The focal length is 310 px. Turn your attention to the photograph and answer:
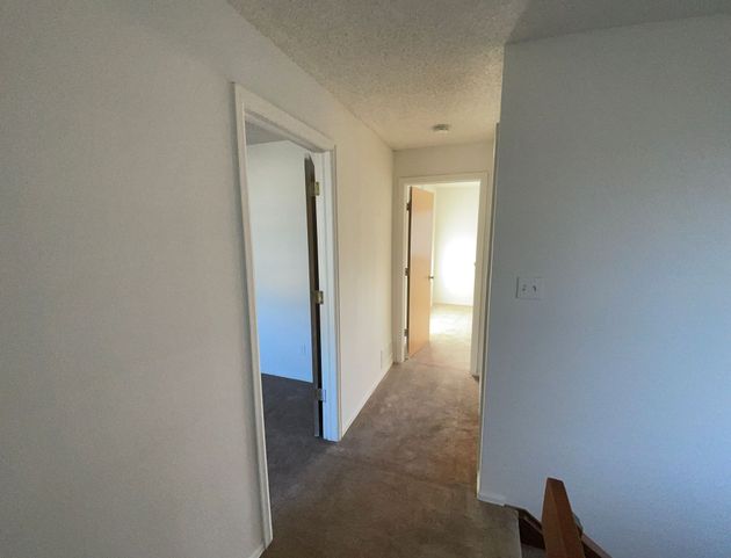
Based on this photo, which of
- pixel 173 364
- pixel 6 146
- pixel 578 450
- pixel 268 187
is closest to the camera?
pixel 6 146

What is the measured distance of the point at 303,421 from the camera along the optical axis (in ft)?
8.36

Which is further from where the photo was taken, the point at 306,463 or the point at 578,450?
the point at 306,463

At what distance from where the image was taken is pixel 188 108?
3.34ft

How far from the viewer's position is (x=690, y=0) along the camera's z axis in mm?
1142

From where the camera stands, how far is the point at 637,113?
134 cm

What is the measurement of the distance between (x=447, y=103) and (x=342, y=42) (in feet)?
3.16

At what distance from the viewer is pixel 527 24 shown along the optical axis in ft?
4.23

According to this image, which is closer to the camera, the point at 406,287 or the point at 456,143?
the point at 456,143

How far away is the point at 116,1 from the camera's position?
0.81 metres

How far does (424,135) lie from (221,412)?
2.66m

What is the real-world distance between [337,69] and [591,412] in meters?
2.19

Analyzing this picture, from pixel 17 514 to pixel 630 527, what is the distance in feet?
7.95

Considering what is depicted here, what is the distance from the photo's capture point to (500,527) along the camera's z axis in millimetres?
1621

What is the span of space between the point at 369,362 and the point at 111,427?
2215 millimetres

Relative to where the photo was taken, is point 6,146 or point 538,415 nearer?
point 6,146

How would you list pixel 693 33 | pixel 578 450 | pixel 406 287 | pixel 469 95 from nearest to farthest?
pixel 693 33
pixel 578 450
pixel 469 95
pixel 406 287

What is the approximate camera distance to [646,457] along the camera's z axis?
4.93 ft

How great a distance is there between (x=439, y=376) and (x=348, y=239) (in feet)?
6.41

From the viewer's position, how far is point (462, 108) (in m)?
2.19

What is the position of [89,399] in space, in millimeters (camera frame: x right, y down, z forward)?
(-710, 311, 797)

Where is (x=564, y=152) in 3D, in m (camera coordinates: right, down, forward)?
(0.92, -0.58, 1.43)

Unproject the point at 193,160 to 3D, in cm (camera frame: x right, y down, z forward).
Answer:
(-58, -40, 104)
